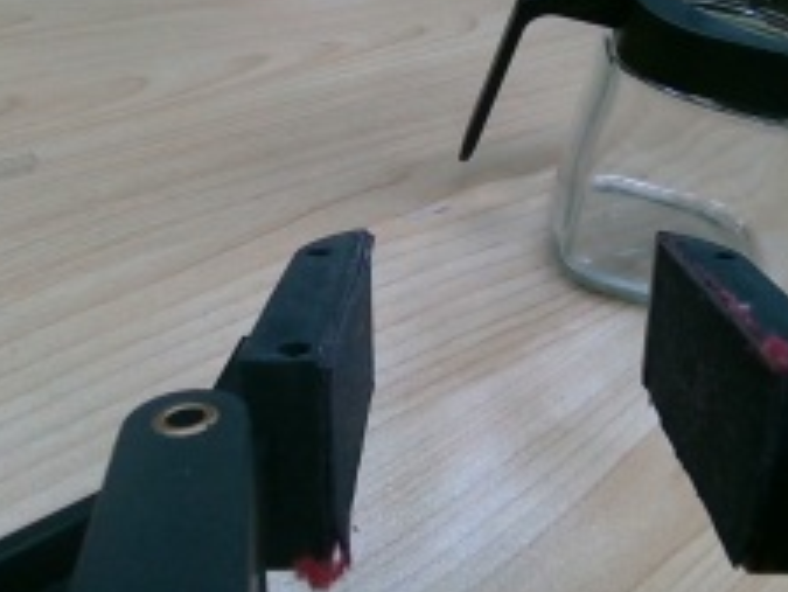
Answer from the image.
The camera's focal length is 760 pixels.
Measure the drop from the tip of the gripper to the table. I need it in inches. 2.5 inches
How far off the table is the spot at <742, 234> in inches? 1.3 inches
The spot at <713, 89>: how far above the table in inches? 2.8 inches
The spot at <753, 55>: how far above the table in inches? 3.2 inches
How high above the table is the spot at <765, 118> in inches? 2.6 inches
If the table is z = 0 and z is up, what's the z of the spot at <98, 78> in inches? 0.0 inches
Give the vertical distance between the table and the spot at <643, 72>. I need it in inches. 2.7 inches
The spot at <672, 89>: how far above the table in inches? 2.6 inches
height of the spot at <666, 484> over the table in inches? 0.0 inches
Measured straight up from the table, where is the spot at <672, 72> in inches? 2.8 inches
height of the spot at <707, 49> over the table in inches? 3.1 inches
